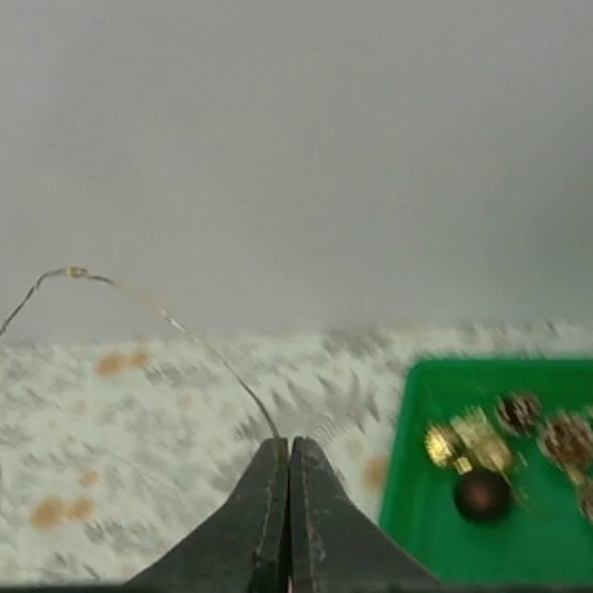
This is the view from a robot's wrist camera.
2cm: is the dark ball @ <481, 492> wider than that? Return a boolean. true
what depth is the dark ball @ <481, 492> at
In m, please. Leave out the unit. 0.605
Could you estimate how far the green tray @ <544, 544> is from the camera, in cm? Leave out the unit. 60.5
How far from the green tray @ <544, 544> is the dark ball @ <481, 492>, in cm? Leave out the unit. 6.6
